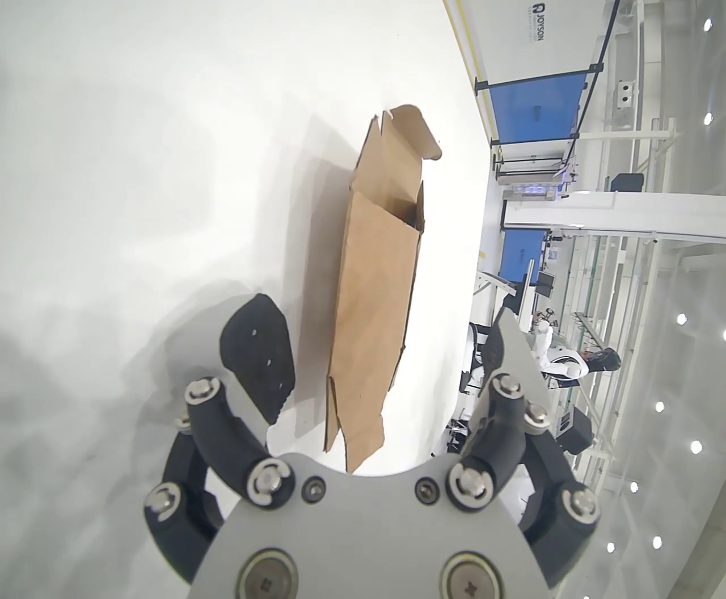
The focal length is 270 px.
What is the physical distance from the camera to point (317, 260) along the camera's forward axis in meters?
0.142

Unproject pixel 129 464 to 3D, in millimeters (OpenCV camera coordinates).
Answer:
(-72, 49, 75)

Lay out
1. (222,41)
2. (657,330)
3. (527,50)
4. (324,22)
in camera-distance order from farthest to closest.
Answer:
(657,330)
(527,50)
(324,22)
(222,41)

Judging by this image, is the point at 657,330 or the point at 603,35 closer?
the point at 603,35

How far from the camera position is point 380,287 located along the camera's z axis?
146mm

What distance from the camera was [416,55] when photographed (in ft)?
0.681

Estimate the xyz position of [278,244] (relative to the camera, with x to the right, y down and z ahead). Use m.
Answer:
(-0.040, -0.024, 0.117)

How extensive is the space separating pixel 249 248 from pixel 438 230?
10.39 inches

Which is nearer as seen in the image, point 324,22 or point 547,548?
point 547,548

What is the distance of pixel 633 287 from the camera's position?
4494 millimetres

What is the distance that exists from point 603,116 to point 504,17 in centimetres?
340.9

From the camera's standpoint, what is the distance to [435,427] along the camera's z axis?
0.485m

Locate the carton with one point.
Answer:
[376,283]

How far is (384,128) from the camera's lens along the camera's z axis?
0.179 meters

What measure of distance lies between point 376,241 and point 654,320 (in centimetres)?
636.7

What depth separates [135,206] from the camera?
71 millimetres

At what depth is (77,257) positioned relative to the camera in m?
0.062

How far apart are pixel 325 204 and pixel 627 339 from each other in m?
6.366
